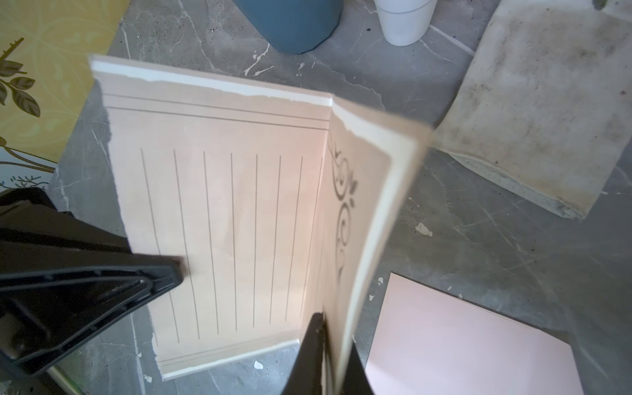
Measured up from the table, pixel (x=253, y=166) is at 114 mm.
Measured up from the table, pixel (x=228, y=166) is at 123 mm.
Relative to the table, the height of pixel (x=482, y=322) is 0 mm.
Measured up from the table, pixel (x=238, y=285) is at 87 mm.
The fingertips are 124 mm off the table.
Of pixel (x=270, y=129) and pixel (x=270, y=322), pixel (x=270, y=322) is lower.
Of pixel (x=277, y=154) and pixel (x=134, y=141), pixel (x=134, y=141) is higher.
